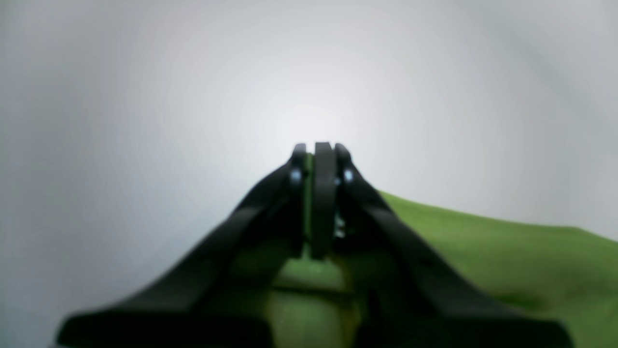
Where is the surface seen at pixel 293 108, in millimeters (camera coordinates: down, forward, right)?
(-38, 146, -12)

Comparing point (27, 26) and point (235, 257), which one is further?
point (27, 26)

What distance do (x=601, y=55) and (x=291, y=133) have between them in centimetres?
20.5

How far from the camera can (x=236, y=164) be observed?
0.139m

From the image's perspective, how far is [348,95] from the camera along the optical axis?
0.149 meters

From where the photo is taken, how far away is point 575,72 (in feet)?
0.525

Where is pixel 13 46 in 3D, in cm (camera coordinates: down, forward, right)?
(-6.9, 13.4, -15.9)

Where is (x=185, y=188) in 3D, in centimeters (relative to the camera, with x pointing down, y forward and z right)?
(0.6, 13.5, -6.6)

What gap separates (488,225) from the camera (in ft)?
0.477

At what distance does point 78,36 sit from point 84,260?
0.393ft

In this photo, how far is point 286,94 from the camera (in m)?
0.147

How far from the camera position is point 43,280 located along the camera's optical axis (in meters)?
0.124

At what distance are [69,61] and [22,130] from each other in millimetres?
43

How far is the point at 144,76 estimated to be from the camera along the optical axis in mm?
142

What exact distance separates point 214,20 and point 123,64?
0.055 meters

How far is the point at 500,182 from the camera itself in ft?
0.477

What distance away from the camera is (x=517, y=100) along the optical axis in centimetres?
15.4

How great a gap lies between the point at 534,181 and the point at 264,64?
0.166 metres

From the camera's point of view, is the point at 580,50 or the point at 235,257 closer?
the point at 235,257

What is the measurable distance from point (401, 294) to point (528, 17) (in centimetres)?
20.5
